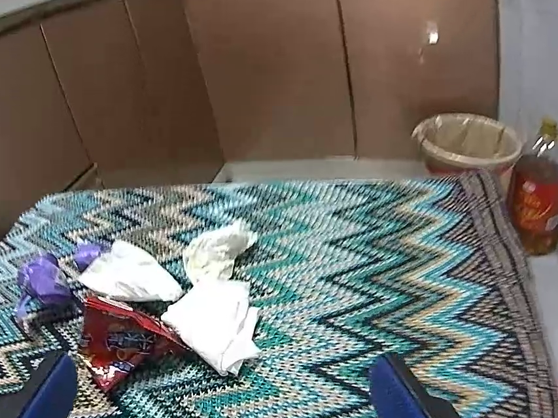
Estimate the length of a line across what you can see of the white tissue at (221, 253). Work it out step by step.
Real span ≈ 6.7 cm
Endpoints: (184, 267), (255, 241)
Apparent span = √((255 − 184)² + (267 − 241)²) = 76 px
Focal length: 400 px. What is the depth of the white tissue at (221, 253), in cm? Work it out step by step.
Distance from the camera = focal length × real span / apparent span = 400 × 6.7 / 76 = 35.3 cm
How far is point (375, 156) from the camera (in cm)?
117.4
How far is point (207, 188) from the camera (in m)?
0.46
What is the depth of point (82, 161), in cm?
73.2
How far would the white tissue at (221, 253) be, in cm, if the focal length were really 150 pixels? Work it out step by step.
Distance from the camera = focal length × real span / apparent span = 150 × 6.7 / 76 = 13.2 cm
